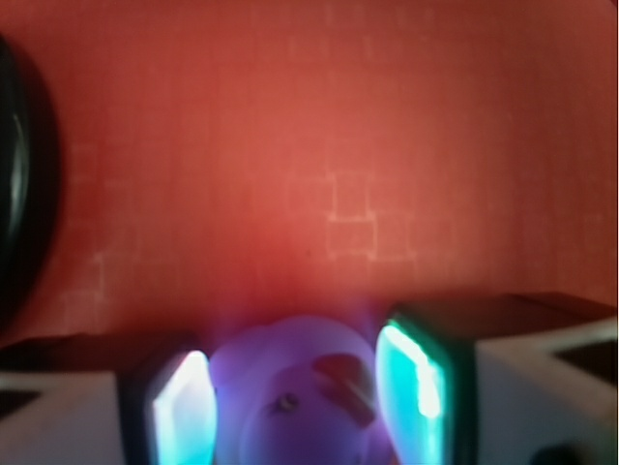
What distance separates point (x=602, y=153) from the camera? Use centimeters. Approx. 8.8cm
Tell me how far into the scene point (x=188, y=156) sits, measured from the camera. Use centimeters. Approx. 8.2cm
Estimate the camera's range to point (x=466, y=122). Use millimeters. Approx. 86mm
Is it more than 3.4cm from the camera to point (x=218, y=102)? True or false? True
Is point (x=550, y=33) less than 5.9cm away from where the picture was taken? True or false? False
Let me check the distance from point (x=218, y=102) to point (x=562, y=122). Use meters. Approx. 0.101m
